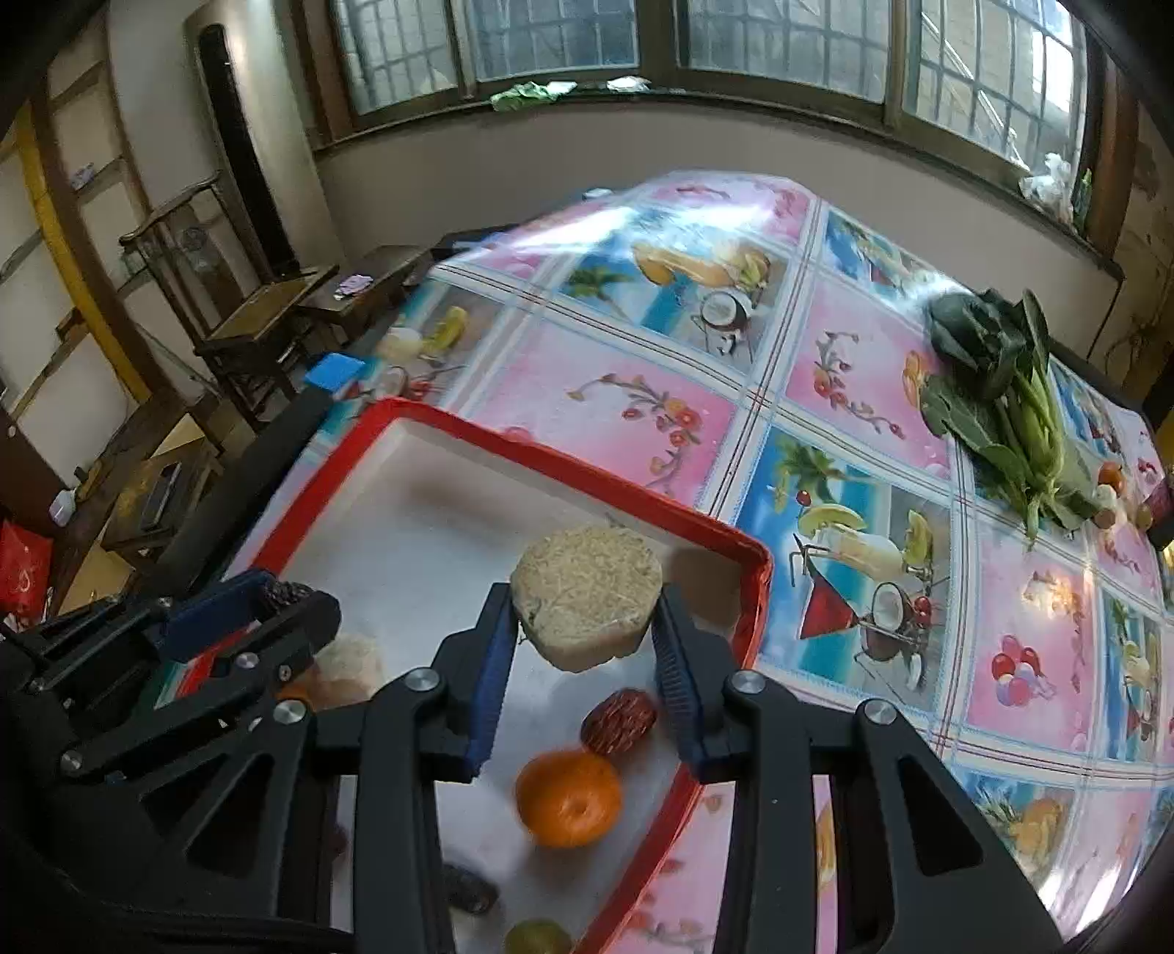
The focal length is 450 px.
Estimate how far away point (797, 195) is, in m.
0.32
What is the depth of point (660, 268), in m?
0.26
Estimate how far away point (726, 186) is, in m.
0.32
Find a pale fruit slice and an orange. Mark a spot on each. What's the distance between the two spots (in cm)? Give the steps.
Pale fruit slice: at (584, 595), depth ≈ 10.1 cm
Orange: at (569, 797), depth ≈ 11.1 cm
Gap across the image ≈ 6.8 cm
Depth gap = 11.1 - 10.1 = 1.0 cm
Distance = √(gap across the image² + depth gap²) = √(6.8² + 1.0²) = 6.9 cm
